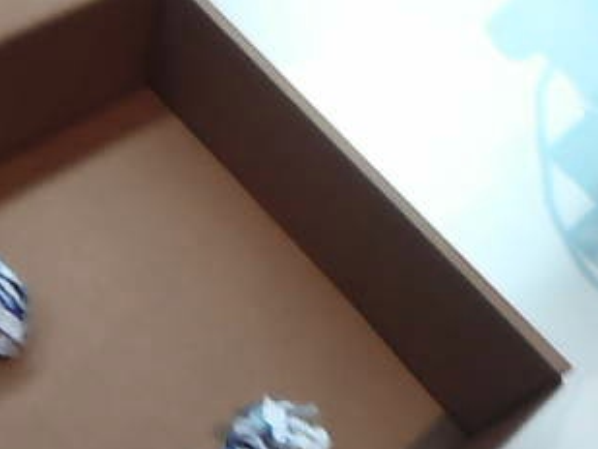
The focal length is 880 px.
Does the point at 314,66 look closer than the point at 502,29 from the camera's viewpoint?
Yes

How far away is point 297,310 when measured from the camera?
1.045ft

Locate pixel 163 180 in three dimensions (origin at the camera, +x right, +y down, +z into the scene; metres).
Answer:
(-0.052, -0.017, 0.331)

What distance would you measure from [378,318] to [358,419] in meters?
0.04

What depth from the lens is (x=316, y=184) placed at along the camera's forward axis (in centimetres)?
30.4

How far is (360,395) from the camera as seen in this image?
309 millimetres

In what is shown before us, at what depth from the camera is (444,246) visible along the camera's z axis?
0.899 feet

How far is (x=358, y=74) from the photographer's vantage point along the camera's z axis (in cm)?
38.3

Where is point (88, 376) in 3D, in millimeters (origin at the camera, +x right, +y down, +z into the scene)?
(-70, 51, 287)

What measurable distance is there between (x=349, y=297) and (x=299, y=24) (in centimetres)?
13.4

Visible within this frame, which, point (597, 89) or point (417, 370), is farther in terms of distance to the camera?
point (597, 89)

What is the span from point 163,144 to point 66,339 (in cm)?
8.9

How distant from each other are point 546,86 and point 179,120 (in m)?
0.17

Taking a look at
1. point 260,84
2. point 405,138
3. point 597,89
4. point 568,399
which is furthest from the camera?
point 597,89

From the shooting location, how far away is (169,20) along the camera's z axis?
0.32 m

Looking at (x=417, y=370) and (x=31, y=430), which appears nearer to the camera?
(x=31, y=430)

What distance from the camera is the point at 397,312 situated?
306 mm

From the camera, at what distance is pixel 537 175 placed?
1.242 feet

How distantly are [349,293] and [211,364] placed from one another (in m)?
0.06

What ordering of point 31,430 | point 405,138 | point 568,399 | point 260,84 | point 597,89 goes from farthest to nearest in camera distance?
point 597,89, point 405,138, point 568,399, point 260,84, point 31,430

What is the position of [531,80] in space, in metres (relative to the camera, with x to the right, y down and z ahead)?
(0.104, -0.065, 0.406)

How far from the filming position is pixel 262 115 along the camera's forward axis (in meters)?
0.31
